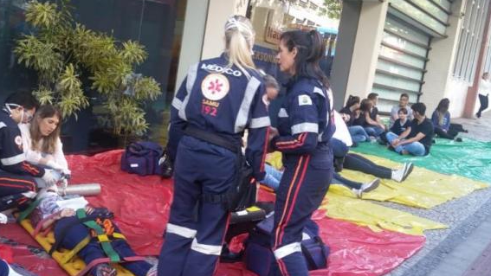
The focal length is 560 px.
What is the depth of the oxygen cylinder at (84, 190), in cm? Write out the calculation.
Edge pixels: (62, 190), (101, 190)
Real span: about 37.0 cm
Apparent span = 101 - 62 = 39 px
Distance from the camera = focal length * real span / apparent span = 560 * 37.0 / 39 = 531.3 cm
